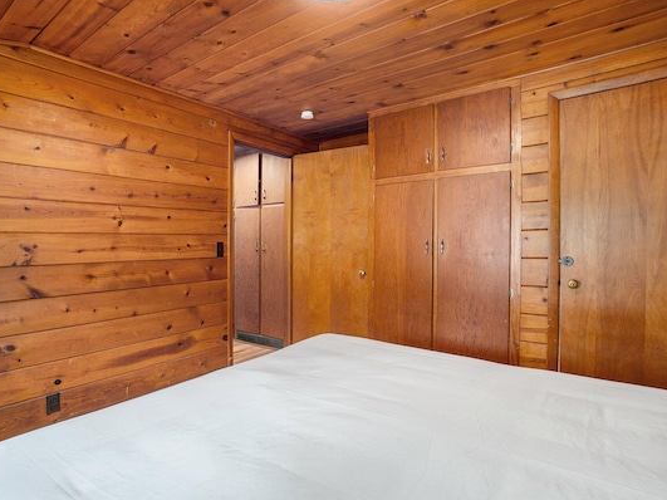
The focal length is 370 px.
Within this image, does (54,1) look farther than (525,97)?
No

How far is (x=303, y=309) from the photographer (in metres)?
3.68

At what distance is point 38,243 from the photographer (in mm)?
1920

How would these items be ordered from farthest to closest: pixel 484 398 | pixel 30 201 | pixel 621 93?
pixel 621 93
pixel 30 201
pixel 484 398

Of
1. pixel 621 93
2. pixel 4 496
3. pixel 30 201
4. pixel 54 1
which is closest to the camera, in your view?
pixel 4 496

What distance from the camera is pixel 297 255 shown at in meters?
3.72

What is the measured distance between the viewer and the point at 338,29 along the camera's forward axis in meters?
1.85

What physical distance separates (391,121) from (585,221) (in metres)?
1.52

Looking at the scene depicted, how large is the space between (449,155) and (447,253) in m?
0.71

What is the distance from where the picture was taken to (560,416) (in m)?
1.07

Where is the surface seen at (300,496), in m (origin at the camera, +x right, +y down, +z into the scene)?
(-0.06, 0.45, 0.69)

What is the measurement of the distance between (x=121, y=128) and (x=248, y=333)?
2.60 meters

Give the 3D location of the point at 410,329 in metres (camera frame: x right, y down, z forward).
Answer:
(0.58, 0.61, 2.91)

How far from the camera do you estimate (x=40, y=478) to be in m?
0.69

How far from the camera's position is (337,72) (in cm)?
235

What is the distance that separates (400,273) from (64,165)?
2372 millimetres

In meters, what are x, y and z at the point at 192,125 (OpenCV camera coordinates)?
(-1.08, -0.95, 2.74)

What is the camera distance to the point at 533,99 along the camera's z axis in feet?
8.07

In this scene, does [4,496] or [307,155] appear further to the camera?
[307,155]

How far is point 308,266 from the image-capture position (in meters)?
3.64

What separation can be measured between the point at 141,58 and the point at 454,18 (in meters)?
1.72

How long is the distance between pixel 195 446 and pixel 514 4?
2121 millimetres

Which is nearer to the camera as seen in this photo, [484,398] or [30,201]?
[484,398]
